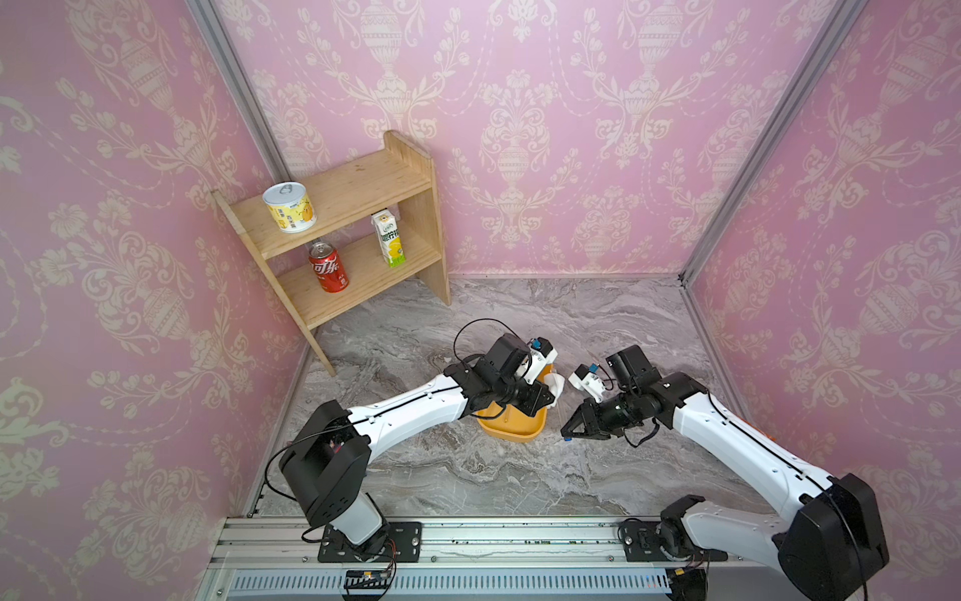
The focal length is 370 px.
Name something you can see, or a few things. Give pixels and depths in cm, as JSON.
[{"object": "green white juice carton", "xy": [385, 223], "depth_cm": 86.5}, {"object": "wooden two-tier shelf", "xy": [271, 217], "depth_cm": 69.6}, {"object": "aluminium front rail", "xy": [575, 559], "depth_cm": 74.5}, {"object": "yellow white tin can", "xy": [291, 205], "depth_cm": 67.3}, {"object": "red cola can", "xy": [332, 273], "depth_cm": 84.7}]
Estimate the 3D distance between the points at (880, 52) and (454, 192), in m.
0.88
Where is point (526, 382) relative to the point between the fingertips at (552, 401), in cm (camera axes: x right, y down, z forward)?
-6.3, -5.4, -7.5
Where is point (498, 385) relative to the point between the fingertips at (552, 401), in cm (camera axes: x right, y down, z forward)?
-11.8, -5.8, -12.6
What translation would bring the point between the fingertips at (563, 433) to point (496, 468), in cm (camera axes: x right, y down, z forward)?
-13.6, 10.8, 9.0
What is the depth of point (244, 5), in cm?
71.6
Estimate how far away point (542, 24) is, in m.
0.73
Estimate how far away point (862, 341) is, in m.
0.69
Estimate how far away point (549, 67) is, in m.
0.79
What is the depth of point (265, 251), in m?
0.68
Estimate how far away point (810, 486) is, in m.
0.42
